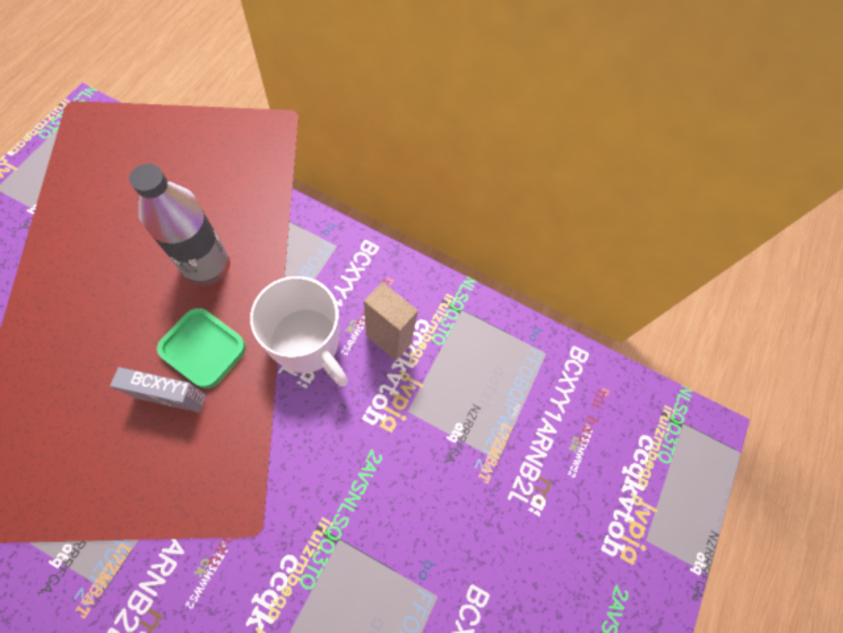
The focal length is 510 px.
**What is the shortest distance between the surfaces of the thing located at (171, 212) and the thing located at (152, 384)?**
13 cm.

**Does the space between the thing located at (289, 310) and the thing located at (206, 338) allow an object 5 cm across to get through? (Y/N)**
N.

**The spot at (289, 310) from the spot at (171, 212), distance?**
17 cm.

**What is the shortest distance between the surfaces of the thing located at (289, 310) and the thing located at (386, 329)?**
3 cm.

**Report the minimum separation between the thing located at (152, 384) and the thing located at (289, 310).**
8 cm.

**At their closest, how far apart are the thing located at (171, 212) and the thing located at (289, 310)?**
9 cm.

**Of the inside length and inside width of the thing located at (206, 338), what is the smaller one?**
6 cm.

